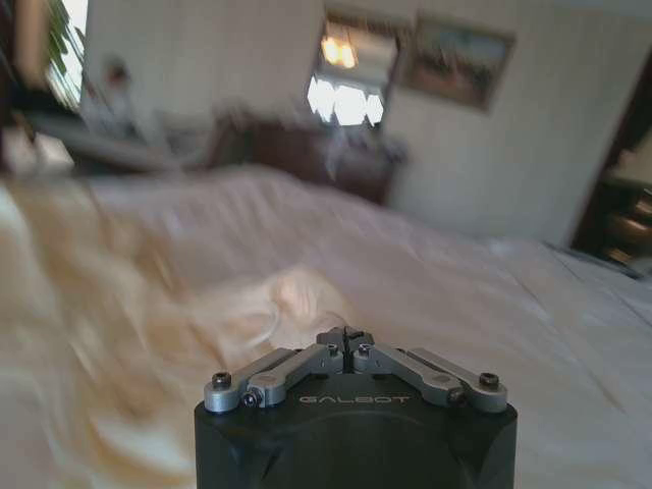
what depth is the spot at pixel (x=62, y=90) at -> approximately 412.3 cm
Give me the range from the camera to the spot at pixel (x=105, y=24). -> approximately 386.4 cm
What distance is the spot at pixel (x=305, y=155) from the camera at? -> approximately 322.7 cm
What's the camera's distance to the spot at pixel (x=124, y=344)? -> approximately 37.4 cm
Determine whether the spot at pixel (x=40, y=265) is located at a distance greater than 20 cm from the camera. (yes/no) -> yes
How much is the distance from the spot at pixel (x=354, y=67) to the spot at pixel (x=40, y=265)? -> approximately 344.0 cm
